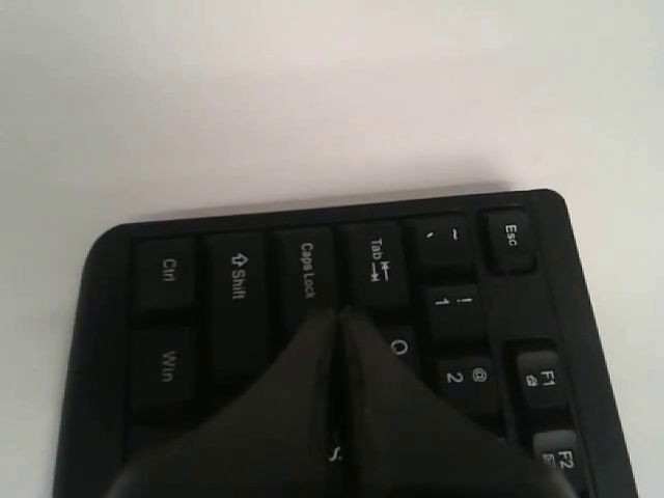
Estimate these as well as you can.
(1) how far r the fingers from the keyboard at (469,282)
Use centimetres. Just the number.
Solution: 4.4
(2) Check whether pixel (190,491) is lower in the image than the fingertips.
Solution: yes
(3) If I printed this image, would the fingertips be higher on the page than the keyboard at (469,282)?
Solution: no
